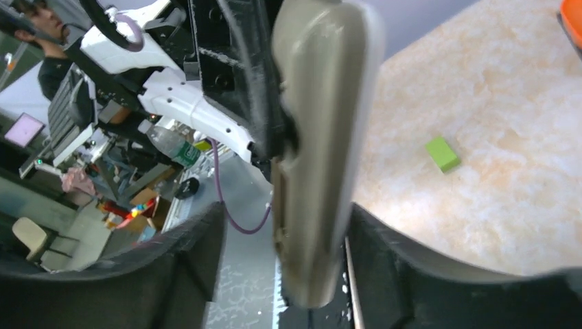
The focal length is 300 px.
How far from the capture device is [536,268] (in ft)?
0.903

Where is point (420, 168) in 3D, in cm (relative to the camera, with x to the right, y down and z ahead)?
(18.3, 0.3, 42.0)

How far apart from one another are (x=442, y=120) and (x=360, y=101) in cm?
42.2

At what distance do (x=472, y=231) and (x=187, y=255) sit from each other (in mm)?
336

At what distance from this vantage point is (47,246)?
13.962 ft

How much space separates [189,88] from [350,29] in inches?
16.61

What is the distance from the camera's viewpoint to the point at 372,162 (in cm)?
48.8

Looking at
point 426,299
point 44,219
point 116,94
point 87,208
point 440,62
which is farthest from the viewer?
point 87,208

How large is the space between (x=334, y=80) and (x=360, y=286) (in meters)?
0.082

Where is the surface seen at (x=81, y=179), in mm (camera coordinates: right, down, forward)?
(-1993, 121, 2790)

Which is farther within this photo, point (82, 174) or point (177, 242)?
point (82, 174)

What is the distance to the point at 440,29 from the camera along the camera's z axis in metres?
0.564

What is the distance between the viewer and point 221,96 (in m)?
0.145

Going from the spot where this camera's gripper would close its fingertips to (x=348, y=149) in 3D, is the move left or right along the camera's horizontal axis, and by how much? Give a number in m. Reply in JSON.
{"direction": "right", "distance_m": 0.021}

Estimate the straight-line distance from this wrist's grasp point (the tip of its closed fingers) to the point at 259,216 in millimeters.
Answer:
465

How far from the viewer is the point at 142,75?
1.451 ft

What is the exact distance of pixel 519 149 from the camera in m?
0.345

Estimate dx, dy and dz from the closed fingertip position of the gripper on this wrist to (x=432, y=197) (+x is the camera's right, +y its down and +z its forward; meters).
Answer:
(0.187, 0.019, 0.236)

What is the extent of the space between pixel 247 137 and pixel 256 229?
217mm

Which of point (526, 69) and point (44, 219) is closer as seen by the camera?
point (526, 69)

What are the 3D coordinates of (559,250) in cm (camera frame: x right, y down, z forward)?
(24.9, 7.8, 27.2)

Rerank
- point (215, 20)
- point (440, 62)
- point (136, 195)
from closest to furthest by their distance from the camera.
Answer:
point (215, 20), point (440, 62), point (136, 195)

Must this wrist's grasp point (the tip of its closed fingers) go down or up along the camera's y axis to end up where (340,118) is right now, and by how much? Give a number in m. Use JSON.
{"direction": "up", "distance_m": 0.034}

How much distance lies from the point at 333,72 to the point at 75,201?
582.5 cm

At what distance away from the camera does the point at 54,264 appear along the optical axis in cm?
417.0

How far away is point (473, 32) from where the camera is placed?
50.1 centimetres

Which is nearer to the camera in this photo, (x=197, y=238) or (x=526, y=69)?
(x=197, y=238)
